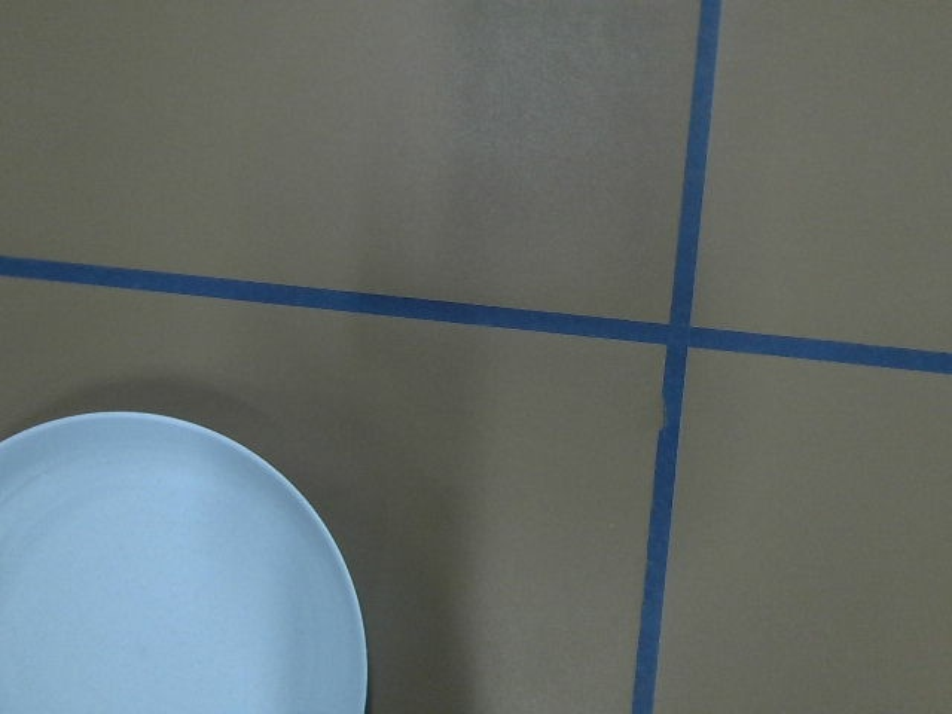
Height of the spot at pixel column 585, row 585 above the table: 0 centimetres
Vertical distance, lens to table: 33 centimetres
